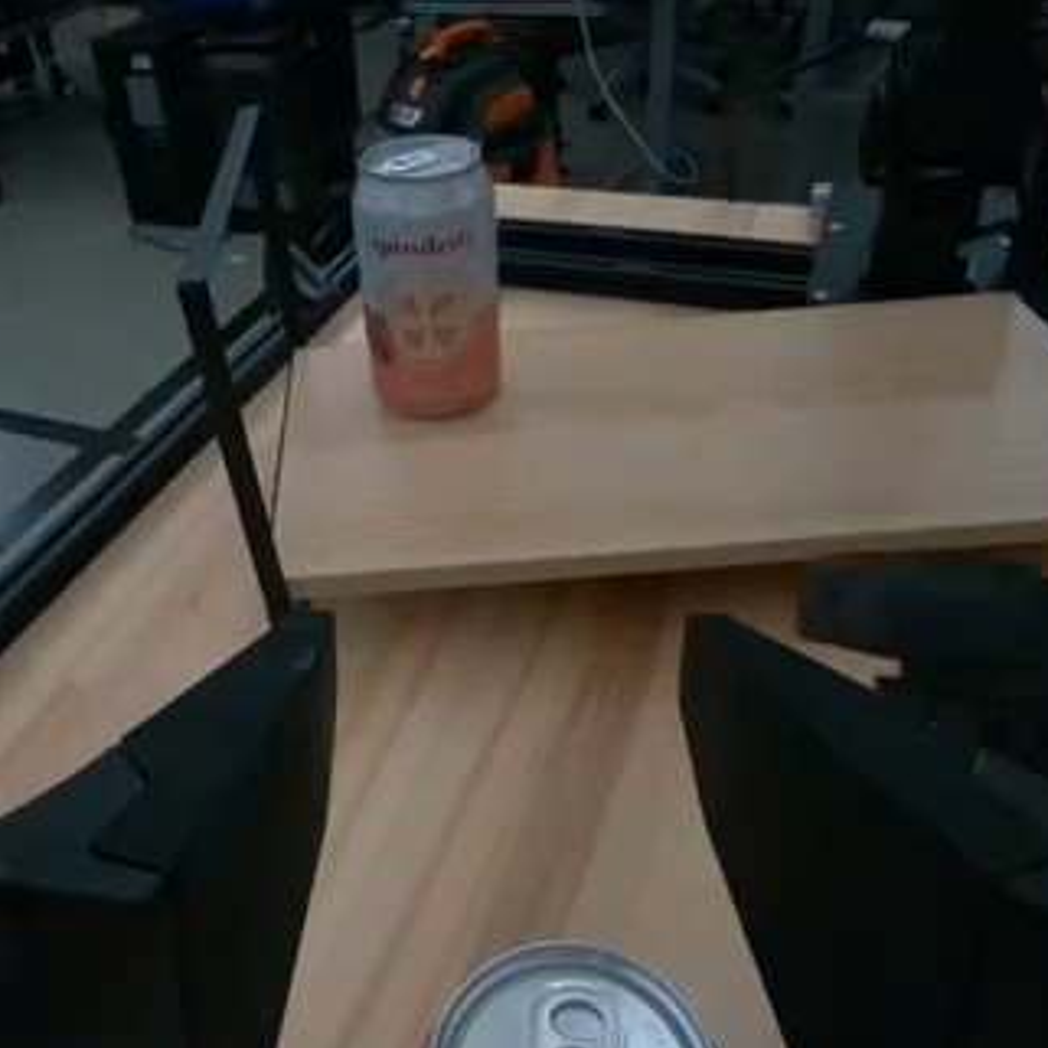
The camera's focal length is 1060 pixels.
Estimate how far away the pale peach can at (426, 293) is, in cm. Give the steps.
Real span ~ 13.1 cm
Edges: (426, 135), (426, 416)
Apparent span = 416 - 135 = 281 px
Depth = focal length * real span / apparent span = 1060 * 13.1 / 281 = 49.4 cm
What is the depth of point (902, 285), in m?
0.63
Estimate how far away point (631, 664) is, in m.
0.44
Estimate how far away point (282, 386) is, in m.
0.61
